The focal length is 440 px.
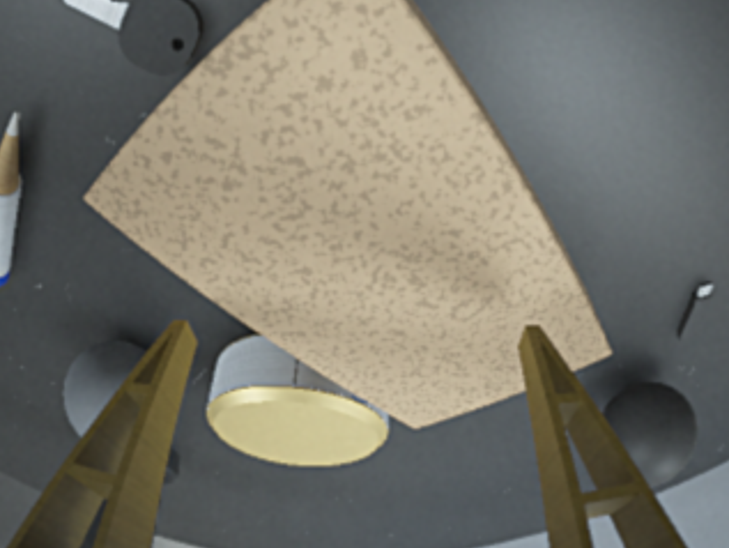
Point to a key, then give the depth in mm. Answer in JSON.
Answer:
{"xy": [146, 24], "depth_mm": 93}

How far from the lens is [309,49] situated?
0.241ft

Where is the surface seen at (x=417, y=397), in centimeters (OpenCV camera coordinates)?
(2.0, 4.8, 16.6)

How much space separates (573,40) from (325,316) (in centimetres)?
10.7

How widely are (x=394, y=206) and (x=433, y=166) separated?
1.4 centimetres

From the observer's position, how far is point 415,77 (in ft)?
0.25

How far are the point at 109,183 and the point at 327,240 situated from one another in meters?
0.06

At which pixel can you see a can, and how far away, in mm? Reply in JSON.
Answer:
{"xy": [288, 408], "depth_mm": 170}

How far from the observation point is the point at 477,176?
0.09 metres

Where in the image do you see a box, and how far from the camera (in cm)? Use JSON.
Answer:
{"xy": [355, 199], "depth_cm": 9.9}

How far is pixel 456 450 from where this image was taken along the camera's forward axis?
296mm

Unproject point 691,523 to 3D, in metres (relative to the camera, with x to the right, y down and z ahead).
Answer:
(0.487, 0.396, 0.462)

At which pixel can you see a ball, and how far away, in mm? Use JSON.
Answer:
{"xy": [654, 429], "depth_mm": 191}

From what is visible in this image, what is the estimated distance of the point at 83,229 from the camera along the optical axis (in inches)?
5.89

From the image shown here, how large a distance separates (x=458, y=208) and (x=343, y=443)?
0.455ft

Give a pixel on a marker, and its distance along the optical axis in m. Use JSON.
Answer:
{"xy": [1, 210], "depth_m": 0.125}

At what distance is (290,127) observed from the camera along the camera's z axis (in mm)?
86

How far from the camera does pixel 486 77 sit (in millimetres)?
108

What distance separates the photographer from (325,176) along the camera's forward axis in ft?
0.31
